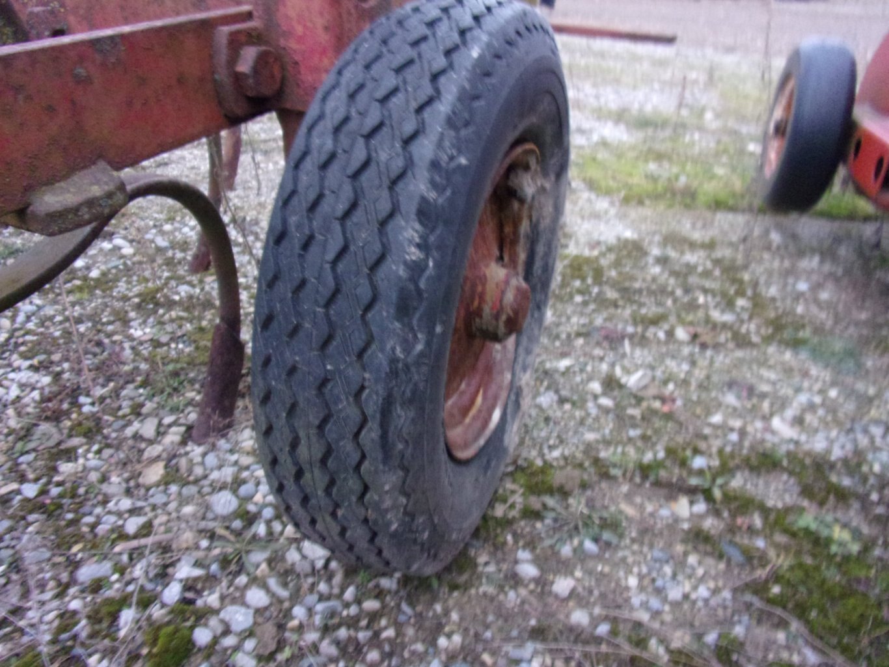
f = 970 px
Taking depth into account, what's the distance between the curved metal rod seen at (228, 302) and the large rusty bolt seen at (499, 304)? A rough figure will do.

Roughly 49 cm

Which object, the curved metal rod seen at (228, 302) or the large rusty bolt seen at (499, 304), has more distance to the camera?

The curved metal rod

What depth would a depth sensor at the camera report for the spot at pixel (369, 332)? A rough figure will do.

Roughly 95 cm

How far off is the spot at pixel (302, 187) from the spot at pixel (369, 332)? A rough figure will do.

Roughly 16 cm

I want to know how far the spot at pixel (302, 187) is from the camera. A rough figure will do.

Roughly 97 cm

